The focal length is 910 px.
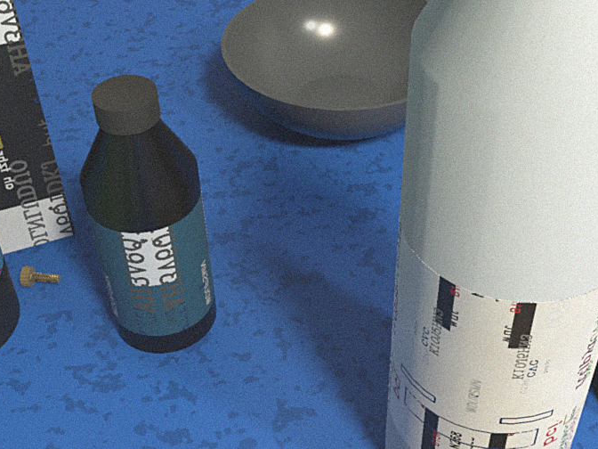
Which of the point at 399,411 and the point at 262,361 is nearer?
the point at 399,411

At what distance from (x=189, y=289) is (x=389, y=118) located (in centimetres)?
18.8

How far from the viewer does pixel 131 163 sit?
1.395 feet

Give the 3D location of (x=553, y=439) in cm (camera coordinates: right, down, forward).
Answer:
(10.8, 9.1, 38.1)

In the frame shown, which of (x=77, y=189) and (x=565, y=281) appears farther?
(x=77, y=189)

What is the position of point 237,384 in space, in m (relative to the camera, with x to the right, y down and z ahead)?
(-0.033, 0.085, 0.485)

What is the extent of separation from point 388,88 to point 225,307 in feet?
0.782

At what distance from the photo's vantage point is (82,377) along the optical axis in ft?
1.615

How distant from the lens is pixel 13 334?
51.6 centimetres

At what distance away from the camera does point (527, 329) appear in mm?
324

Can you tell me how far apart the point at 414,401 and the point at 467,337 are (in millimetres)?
61

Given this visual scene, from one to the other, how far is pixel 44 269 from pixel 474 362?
1.002 feet

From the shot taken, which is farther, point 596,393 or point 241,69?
point 241,69

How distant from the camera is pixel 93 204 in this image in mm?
439

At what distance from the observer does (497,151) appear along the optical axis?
0.276 meters

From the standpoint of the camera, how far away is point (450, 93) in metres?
0.276

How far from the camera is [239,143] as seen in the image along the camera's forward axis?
0.639m
